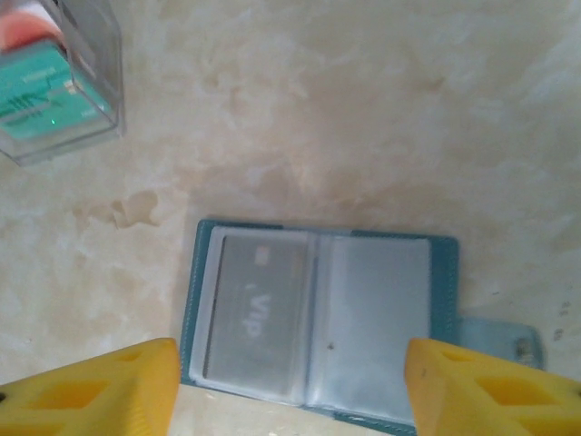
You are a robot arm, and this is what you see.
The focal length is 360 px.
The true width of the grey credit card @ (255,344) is 5.4 cm.
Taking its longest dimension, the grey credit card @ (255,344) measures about 8.7 cm.
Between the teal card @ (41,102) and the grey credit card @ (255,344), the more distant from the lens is the teal card.
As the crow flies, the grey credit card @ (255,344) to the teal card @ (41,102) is 23.6 cm.
